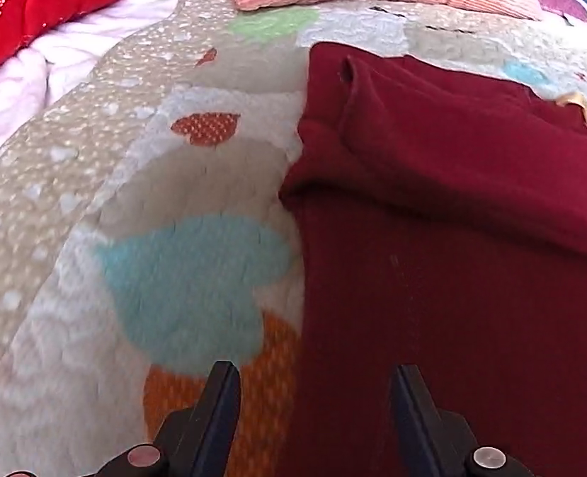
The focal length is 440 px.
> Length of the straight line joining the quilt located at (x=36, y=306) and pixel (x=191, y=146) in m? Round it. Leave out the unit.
0.14
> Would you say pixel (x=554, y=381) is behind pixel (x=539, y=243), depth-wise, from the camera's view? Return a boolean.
False
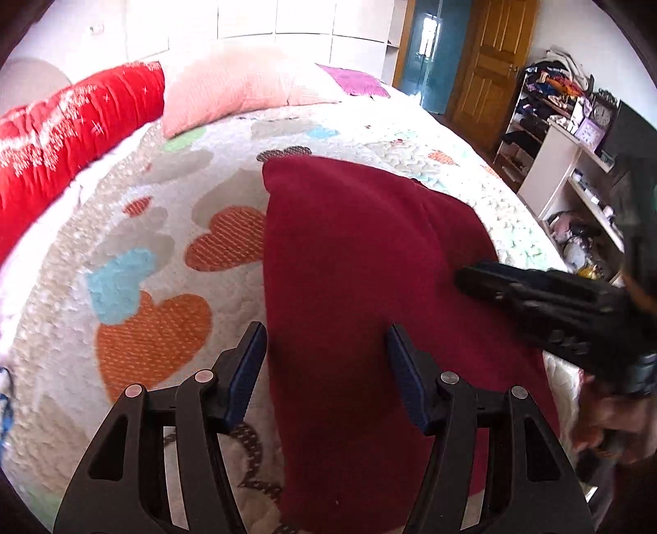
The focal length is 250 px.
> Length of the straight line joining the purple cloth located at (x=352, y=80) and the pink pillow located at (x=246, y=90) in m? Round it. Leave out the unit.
0.43
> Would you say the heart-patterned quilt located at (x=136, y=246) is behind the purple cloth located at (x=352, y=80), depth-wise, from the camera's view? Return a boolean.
False
